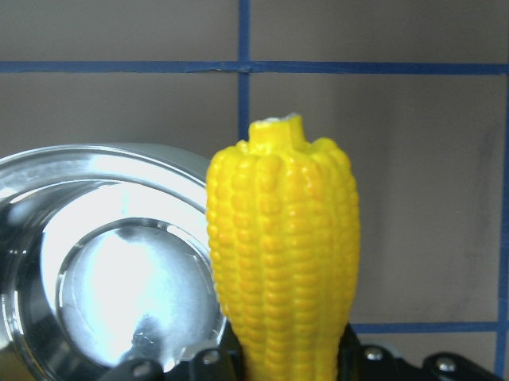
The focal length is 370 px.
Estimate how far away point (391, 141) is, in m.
0.332
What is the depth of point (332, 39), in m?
0.323
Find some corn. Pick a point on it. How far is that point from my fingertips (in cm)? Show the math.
Where the fingertips would meet: at (283, 324), depth ≈ 16.0 cm
Corn: at (283, 228), depth ≈ 10.5 cm
Ahead = object depth - fingertip depth = 10.5 - 16.0 = -5.5 cm
Right of the fingertips ≈ -0.4 cm
Down from the fingertips ≈ -4.7 cm
Straight-line distance = √(ahead² + right² + down²) = √((-5.5)² + (-0.4)² + (-4.7)²) = 7.2 cm
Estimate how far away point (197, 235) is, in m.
0.286
